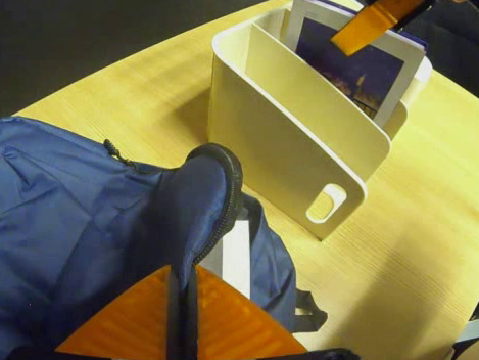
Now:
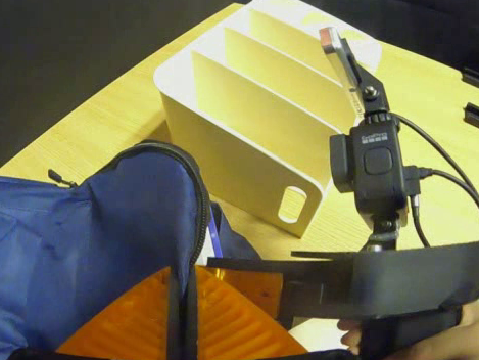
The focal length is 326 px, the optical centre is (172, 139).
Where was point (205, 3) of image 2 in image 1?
out of view
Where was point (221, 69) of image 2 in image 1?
[280, 50]
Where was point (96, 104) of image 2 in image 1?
[130, 67]
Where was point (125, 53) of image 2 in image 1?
[171, 21]
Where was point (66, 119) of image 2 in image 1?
[96, 76]
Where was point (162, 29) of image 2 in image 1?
[213, 5]
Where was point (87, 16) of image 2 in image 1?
out of view
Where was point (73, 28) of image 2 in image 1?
out of view
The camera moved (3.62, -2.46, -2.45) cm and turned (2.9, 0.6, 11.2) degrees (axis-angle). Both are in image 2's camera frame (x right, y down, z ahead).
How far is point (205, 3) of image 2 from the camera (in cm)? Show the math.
Match in image 1: out of view, so can't triangulate
Depth ≈ 69.3 cm
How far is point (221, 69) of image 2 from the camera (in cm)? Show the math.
Match in image 1: (280, 50)
Lens distortion: too large to triangulate
Depth ≈ 41.5 cm
